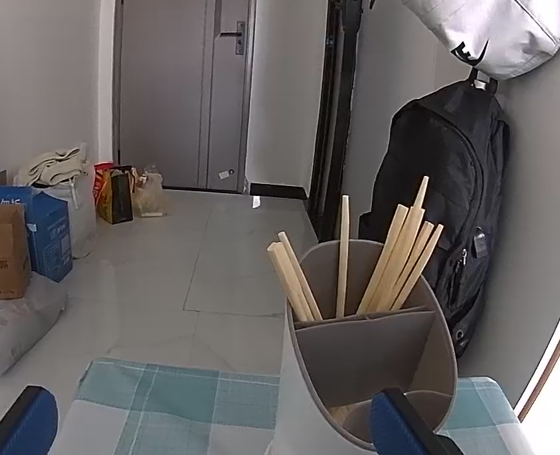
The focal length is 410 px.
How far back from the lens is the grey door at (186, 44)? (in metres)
Close to 2.220 m.
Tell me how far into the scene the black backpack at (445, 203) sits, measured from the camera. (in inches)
It's about 19.6 in away.
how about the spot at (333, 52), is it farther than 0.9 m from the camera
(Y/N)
Y
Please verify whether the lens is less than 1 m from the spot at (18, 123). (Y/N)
N
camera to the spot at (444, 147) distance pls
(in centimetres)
About 50.3 cm from the camera.
